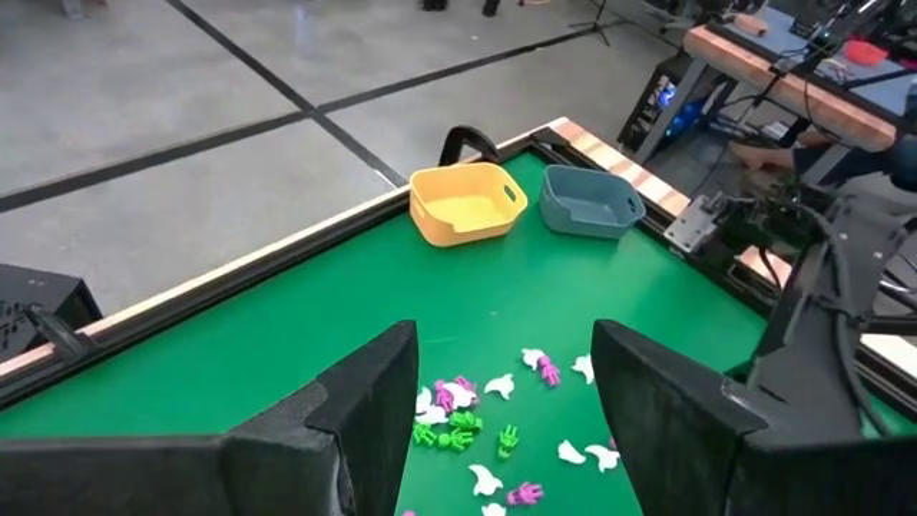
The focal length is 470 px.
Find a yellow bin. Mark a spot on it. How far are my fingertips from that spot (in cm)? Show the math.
Where the fingertips would meet: at (506, 344), depth ≈ 11.0 cm
Yellow bin: at (469, 201), depth ≈ 71.0 cm
Ahead = object depth − fingertip depth = 71.0 − 11.0 = 60.0 cm
Right of the fingertips ≈ 0.0 cm
Down from the fingertips ≈ -11.3 cm
Straight-line distance = √(ahead² + right² + down²) = √(60.0² + 0.0² + (-11.3)²) = 61.1 cm
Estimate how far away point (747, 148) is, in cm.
298.6
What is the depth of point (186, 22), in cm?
270.9
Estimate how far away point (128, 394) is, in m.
0.421
